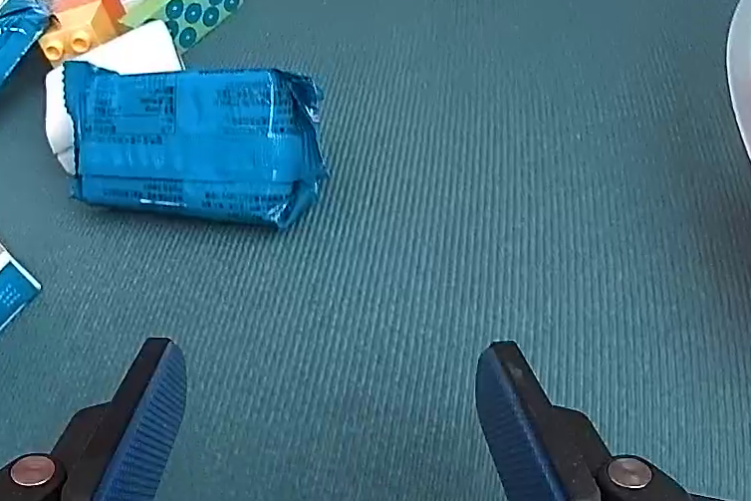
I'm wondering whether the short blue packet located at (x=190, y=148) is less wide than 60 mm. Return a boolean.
true
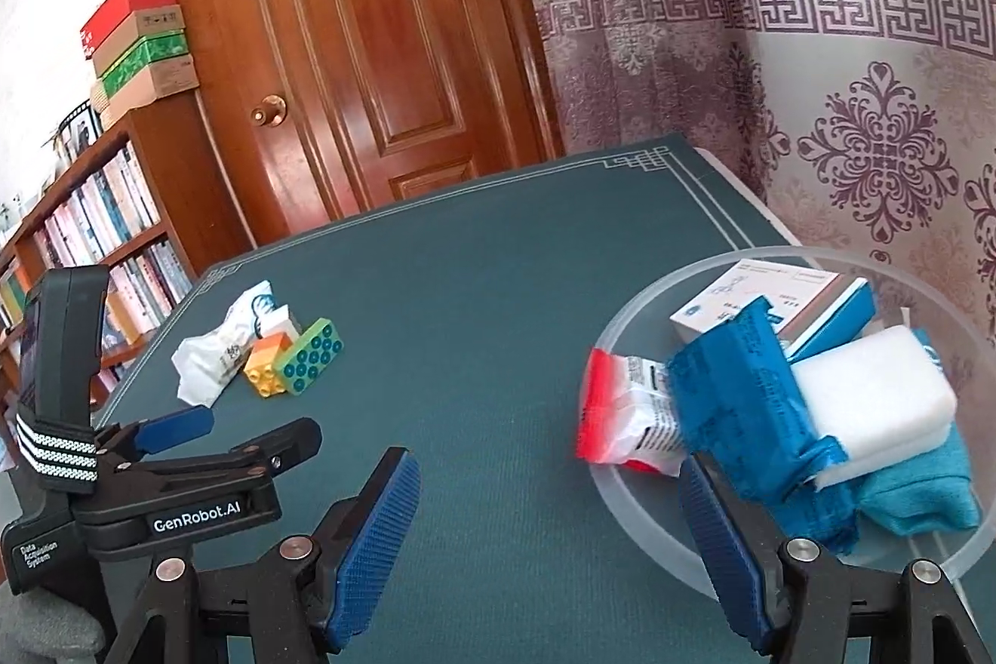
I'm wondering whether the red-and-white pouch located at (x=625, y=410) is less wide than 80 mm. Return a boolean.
true
